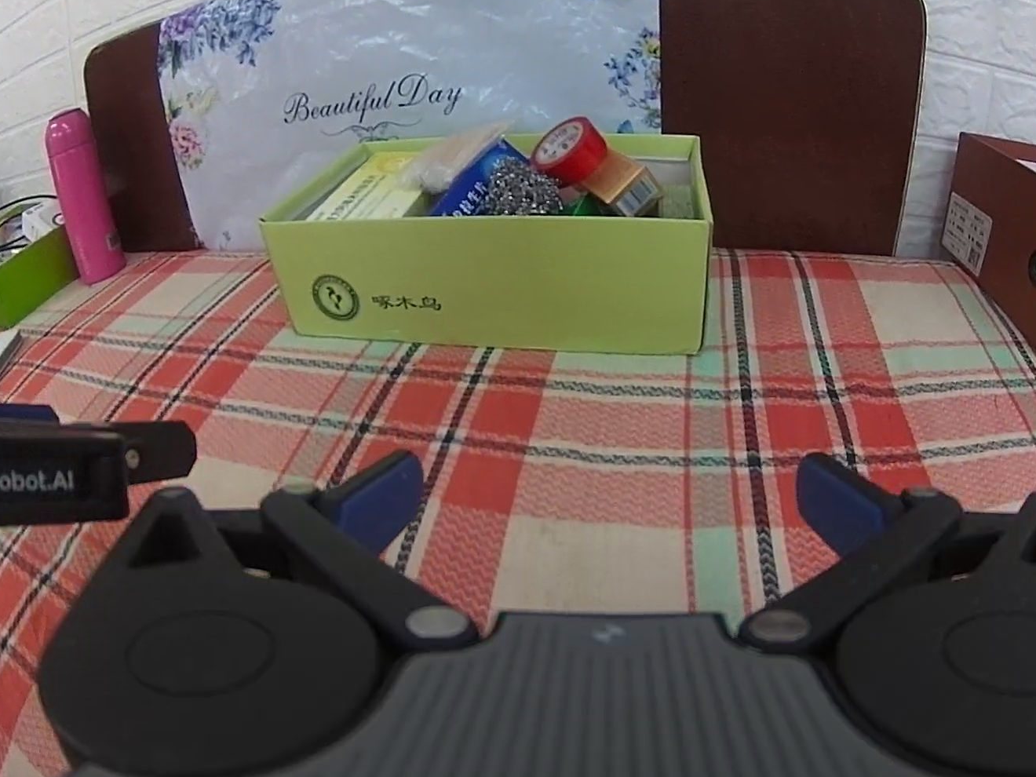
Query: In terms of width, is the red tape roll larger than 2.8cm?
Result: yes
Query: If the robot picked up the light green cardboard box seen at [603, 284], which way would it have to carry it in the image to reach the red tape roll, down or up?
Result: up
